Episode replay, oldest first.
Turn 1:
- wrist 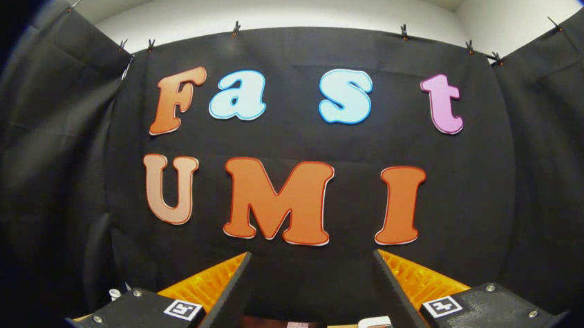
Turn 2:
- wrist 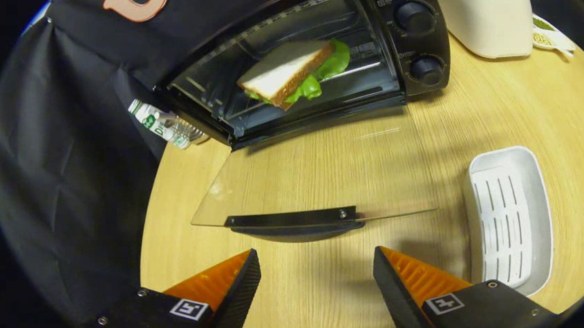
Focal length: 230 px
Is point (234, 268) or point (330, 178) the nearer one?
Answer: point (234, 268)
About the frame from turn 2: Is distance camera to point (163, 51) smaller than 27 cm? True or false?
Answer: false
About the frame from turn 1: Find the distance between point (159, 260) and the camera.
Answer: 74.6 cm
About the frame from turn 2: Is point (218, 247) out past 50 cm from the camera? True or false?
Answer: false
